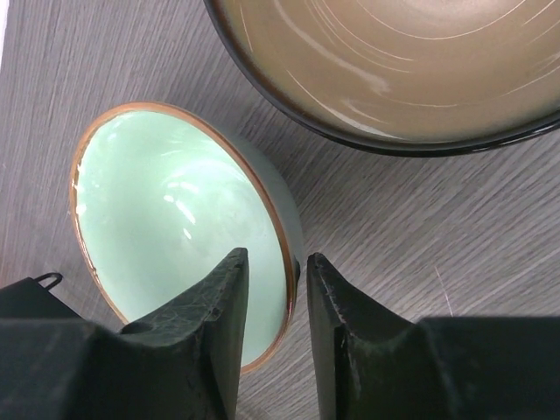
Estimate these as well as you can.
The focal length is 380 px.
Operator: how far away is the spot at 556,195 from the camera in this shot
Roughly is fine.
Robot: Approx. 5 inches
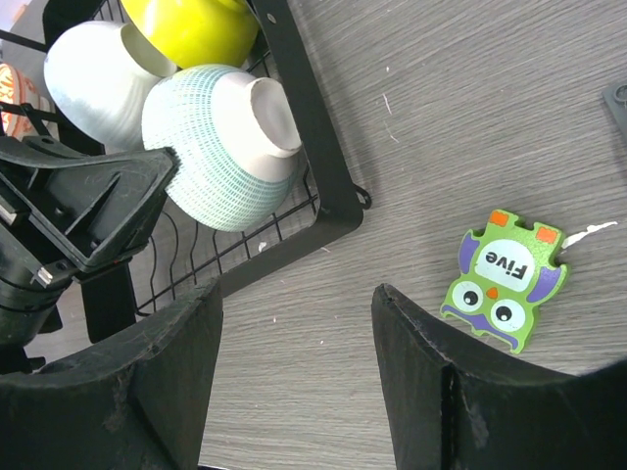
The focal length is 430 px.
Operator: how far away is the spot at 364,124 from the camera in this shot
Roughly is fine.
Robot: Approx. 12 inches
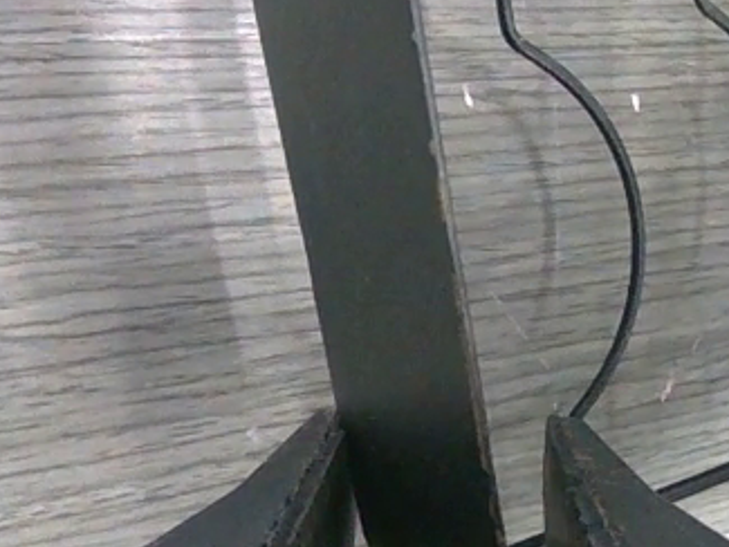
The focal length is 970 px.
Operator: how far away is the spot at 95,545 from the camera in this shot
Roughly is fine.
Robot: Approx. 6 inches
